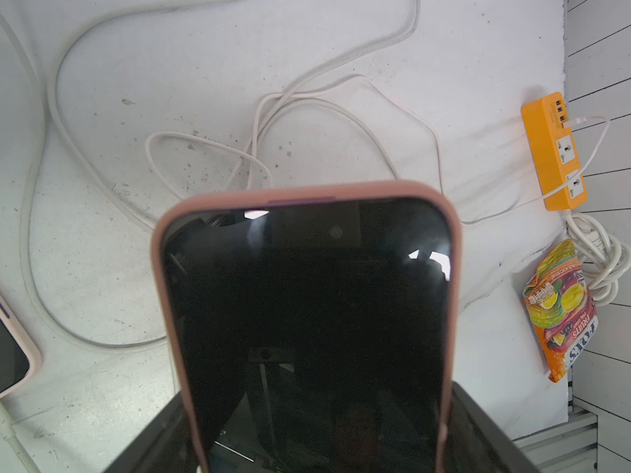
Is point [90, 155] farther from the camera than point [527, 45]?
No.
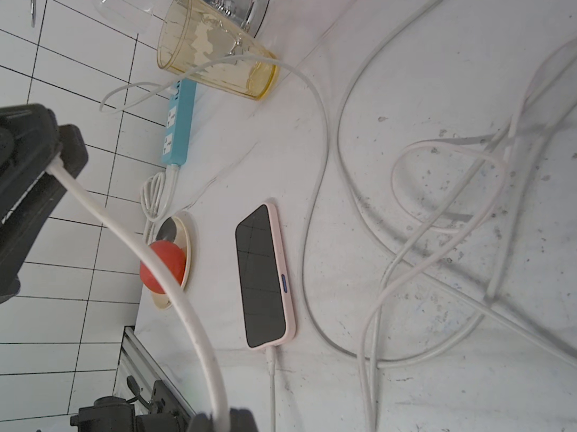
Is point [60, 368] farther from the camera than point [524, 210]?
Yes.
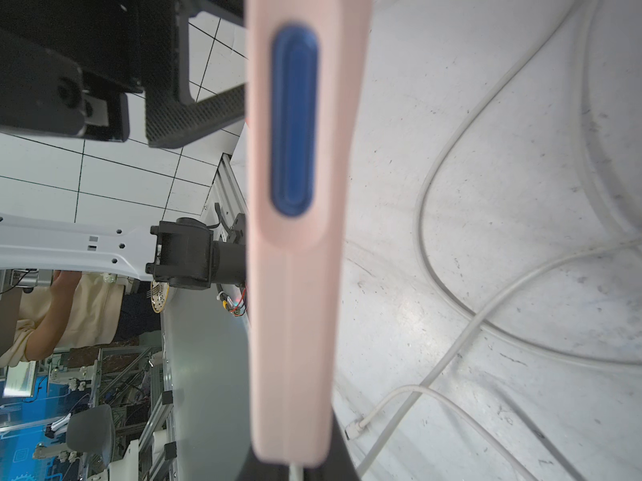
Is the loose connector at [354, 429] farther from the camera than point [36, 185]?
No.
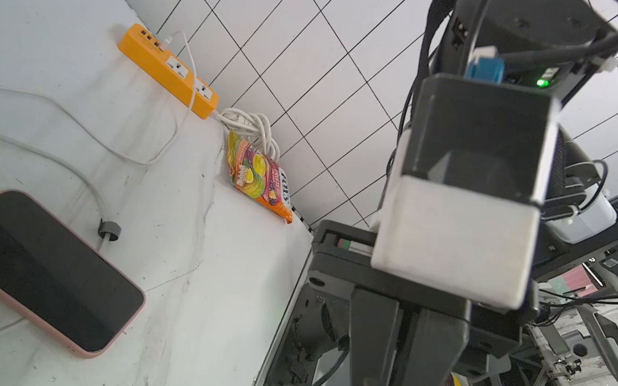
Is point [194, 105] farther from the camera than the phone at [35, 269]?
Yes.
